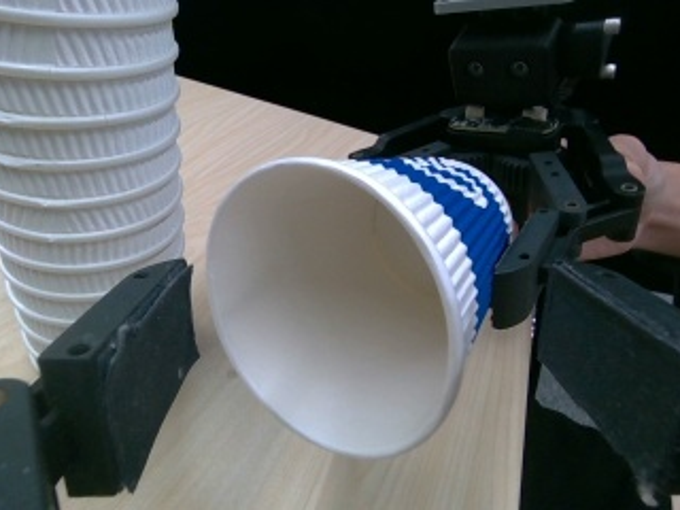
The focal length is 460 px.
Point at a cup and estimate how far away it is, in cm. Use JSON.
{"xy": [355, 245], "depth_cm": 16.1}
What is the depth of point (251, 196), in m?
0.126
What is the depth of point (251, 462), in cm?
20.7
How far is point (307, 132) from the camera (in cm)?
53.0
